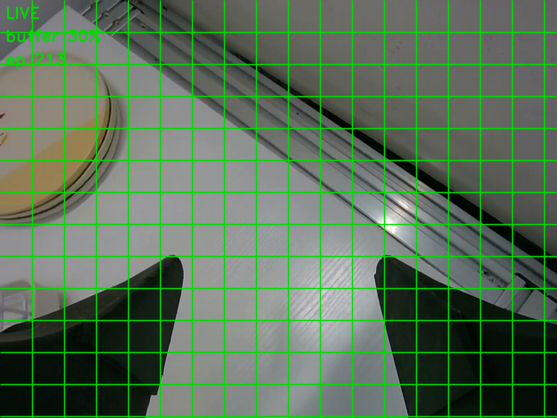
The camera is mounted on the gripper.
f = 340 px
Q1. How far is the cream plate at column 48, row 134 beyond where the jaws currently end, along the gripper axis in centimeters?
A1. Around 24.6 cm

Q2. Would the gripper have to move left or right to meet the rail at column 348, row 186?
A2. Right

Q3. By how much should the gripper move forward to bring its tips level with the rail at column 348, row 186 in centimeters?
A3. Around 15.8 cm

